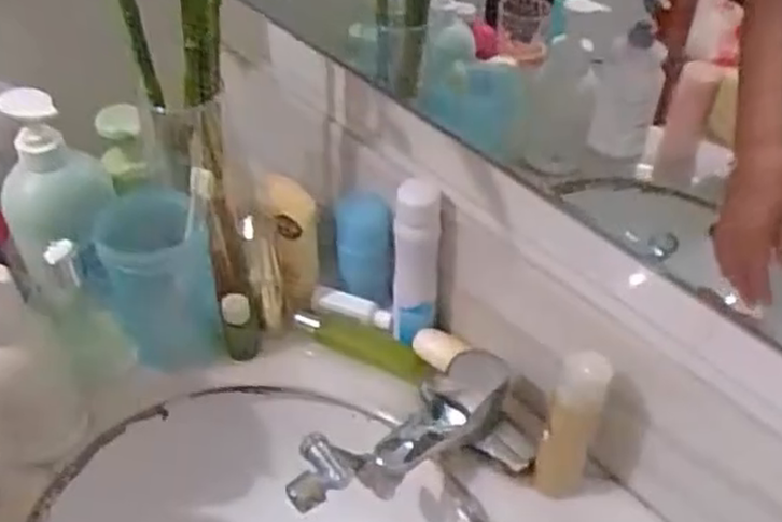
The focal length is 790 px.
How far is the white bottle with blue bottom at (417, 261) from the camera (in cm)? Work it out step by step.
Edge pixels: (410, 178), (409, 345)
Physical size ≈ 14.2 cm
Apparent size = √((410 - 409)² + (345 - 178)²) = 167 px
Depth = focal length × physical size / apparent size = 790 × 14.2 / 167 = 67.2 cm
